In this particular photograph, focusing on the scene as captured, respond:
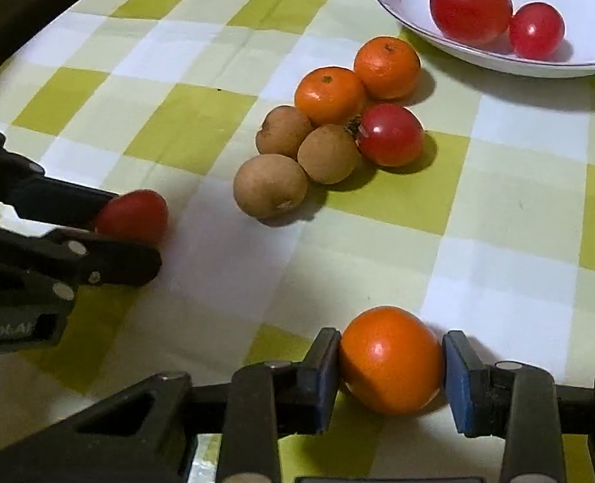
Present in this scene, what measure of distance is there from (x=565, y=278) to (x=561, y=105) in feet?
0.328

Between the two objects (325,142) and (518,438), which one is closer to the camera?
(518,438)

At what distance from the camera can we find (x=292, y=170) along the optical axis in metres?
0.197

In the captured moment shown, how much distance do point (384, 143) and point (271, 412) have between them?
0.469 feet

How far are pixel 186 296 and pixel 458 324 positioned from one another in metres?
0.108

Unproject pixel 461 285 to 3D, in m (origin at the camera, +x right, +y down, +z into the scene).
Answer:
(0.062, 0.017, 0.178)

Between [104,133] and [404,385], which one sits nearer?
[404,385]

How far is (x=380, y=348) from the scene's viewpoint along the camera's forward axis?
0.128 metres

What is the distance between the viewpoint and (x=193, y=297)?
0.643ft

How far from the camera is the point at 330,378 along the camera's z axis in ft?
0.398

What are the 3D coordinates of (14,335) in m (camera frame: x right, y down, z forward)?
(-0.079, 0.025, 0.116)

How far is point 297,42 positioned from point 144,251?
159 mm

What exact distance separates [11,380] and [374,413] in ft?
0.523

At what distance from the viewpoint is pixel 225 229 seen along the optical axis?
211 mm

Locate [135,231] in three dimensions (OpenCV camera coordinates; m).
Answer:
(-0.067, -0.004, 0.194)

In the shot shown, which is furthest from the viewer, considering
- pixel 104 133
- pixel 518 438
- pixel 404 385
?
pixel 104 133

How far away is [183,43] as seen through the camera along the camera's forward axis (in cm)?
29.2

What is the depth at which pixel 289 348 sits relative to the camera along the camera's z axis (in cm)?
17.8

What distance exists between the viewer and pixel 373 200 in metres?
0.206

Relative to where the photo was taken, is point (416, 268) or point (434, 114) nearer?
point (416, 268)

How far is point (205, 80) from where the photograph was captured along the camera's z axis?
26.8 centimetres

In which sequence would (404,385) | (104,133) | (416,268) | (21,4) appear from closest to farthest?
1. (404,385)
2. (416,268)
3. (104,133)
4. (21,4)

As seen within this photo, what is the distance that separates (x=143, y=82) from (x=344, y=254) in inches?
6.83
